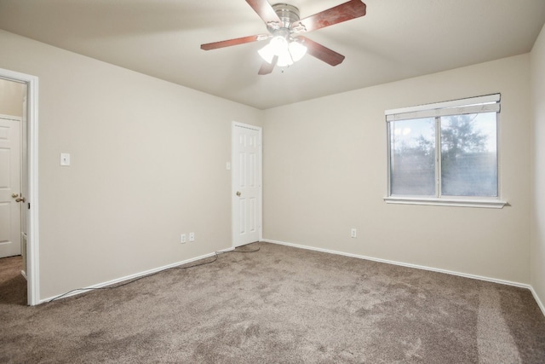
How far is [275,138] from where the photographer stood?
4.82 meters

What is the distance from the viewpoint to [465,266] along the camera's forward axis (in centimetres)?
315

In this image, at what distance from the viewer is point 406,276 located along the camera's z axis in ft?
10.4

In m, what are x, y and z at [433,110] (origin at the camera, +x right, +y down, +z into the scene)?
(1.98, -0.88, 3.34)

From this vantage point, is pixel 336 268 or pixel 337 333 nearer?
pixel 337 333

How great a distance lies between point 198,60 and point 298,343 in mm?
2806

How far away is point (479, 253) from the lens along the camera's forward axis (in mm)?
3055

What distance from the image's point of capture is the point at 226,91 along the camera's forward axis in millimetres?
3928

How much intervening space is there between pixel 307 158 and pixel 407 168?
1.49 metres

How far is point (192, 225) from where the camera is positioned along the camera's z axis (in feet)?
12.5

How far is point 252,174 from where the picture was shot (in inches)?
188

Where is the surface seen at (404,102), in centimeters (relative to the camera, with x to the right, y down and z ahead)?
(172, -103, 353)

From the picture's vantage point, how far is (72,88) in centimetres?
271

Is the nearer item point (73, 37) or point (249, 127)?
point (73, 37)

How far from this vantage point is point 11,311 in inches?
91.7

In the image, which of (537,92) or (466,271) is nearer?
(537,92)

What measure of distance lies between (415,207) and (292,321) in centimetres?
225

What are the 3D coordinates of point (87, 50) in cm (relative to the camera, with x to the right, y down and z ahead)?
(-183, -129, 267)

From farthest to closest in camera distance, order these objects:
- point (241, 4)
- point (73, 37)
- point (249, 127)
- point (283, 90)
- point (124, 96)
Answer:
point (249, 127), point (283, 90), point (124, 96), point (73, 37), point (241, 4)

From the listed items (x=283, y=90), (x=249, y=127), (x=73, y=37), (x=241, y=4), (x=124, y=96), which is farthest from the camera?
(x=249, y=127)

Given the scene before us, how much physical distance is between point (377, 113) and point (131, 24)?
9.95ft

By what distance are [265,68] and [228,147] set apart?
2000mm

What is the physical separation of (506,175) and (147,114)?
4.13m
